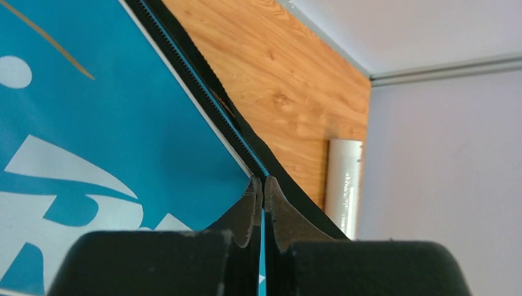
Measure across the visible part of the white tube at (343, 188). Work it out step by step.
Actual size ~ 6.5 cm
Edges: (326, 187), (359, 190)
Size in the image = sqrt((359 - 326)**2 + (190 - 187)**2) = 33 px
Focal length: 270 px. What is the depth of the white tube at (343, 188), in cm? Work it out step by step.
Depth = focal length * actual size / size in the image = 270 * 6.5 / 33 = 53.2 cm
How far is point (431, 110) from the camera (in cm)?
66.9
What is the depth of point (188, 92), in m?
0.166
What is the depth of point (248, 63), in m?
0.389
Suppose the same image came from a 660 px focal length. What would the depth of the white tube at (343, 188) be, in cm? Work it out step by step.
Depth = focal length * actual size / size in the image = 660 * 6.5 / 33 = 130.0 cm
